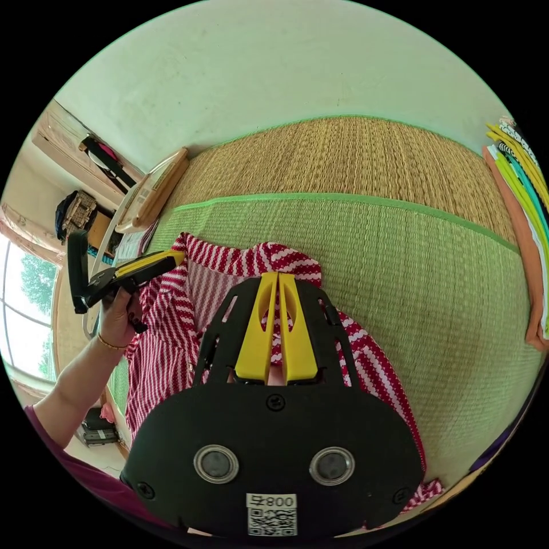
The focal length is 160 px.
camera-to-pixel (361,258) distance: 8.3 in
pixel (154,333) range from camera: 11.7 in
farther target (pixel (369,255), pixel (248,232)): pixel (248,232)
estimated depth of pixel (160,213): 20.1 in
